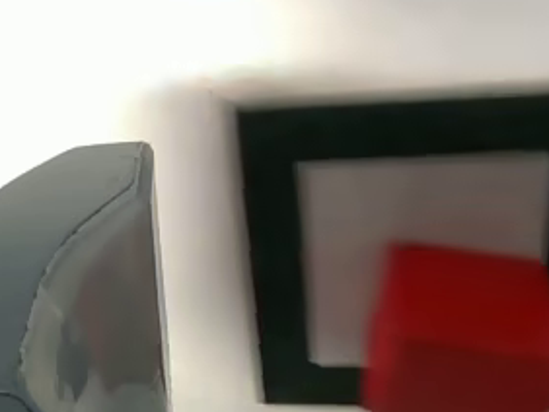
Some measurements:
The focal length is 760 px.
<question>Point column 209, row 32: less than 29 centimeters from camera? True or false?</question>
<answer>True</answer>
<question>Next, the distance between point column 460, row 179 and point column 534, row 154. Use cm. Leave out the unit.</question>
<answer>1.8</answer>
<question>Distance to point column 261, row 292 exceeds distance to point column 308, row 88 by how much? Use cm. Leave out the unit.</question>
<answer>3.4</answer>
